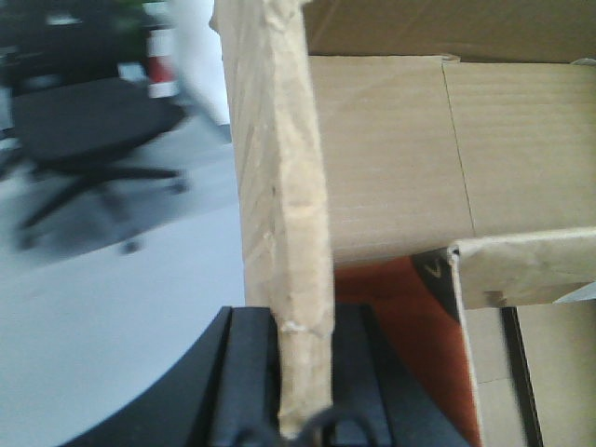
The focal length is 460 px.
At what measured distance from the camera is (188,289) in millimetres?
1343

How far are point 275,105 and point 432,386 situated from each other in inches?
4.25

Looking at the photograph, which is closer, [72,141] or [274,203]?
[274,203]

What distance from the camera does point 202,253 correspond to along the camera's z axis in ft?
4.67

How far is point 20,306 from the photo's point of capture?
1249mm

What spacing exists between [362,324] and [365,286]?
97 mm

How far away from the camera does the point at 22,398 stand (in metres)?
1.14

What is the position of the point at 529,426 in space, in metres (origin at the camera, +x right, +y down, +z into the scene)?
(0.154, 0.142, 0.295)

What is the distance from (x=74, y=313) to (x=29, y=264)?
0.779ft

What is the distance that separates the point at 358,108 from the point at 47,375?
3.883 ft

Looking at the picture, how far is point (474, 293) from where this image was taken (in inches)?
7.40

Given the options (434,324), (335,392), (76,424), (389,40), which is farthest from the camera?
(76,424)

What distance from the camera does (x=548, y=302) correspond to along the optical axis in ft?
0.67

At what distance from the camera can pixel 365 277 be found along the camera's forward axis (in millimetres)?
195

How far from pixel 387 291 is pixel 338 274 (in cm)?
4.2

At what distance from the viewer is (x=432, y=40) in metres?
0.30

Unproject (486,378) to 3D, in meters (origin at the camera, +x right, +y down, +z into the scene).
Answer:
(0.127, 0.112, 0.297)

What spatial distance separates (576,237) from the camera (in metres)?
0.15

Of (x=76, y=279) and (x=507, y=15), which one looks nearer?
(x=507, y=15)

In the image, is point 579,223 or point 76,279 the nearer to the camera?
point 579,223

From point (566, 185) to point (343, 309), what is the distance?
0.31 m

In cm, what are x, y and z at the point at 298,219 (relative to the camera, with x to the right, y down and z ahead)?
(0.2, 0.3, 9.4)

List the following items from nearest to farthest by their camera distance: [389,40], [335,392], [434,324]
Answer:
[335,392], [434,324], [389,40]
